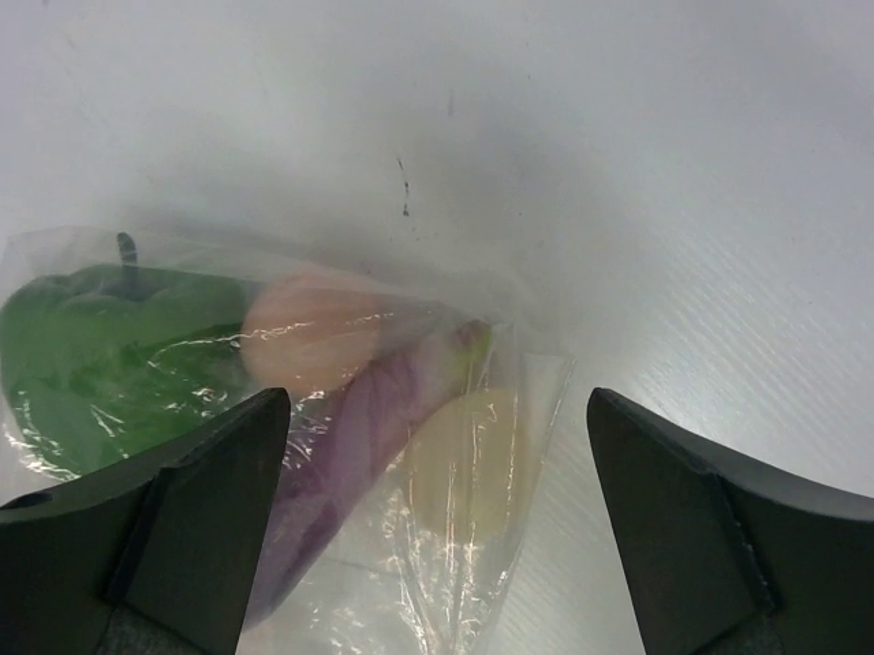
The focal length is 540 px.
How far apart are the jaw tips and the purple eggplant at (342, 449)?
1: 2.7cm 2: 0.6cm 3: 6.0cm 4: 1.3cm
3: 6.0cm
